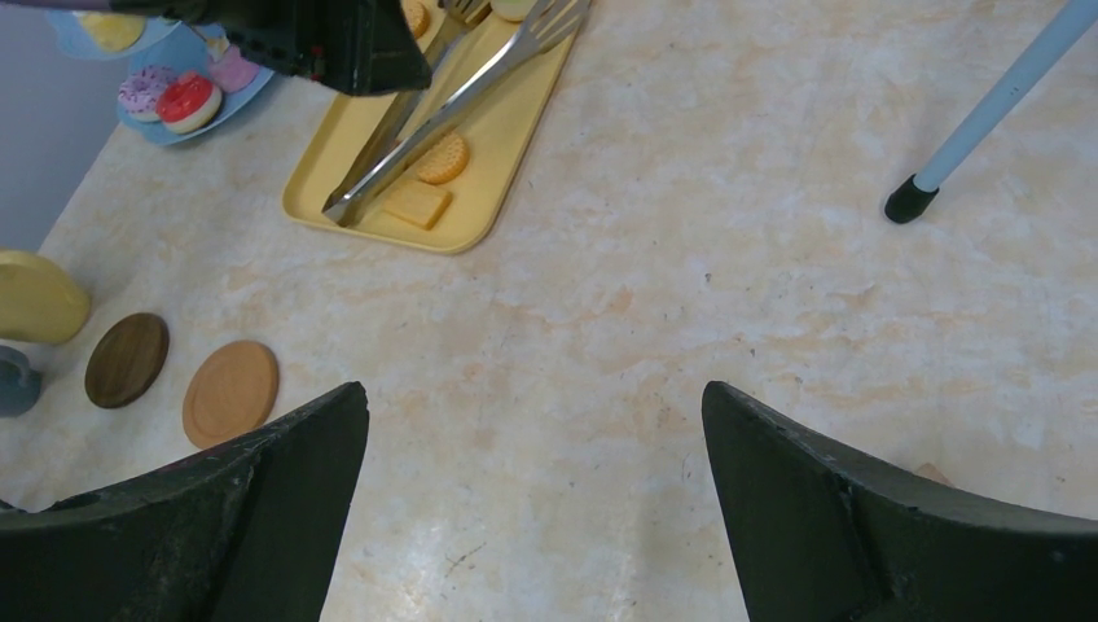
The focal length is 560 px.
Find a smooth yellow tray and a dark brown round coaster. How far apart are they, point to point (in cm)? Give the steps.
Smooth yellow tray: at (497, 130), depth ≈ 46.2 cm
Dark brown round coaster: at (131, 350), depth ≈ 50.0 cm
Difference in the image plane ≈ 38.3 cm
Depth difference = 50.0 - 46.2 = 3.8 cm
Total distance = √(difference in the image plane² + depth difference²) = √(38.3² + 3.8²) = 38.5 cm
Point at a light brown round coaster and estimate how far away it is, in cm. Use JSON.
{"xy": [235, 382], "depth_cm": 44.6}
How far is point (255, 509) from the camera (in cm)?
8.9
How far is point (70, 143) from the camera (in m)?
0.69
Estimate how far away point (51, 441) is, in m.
0.50
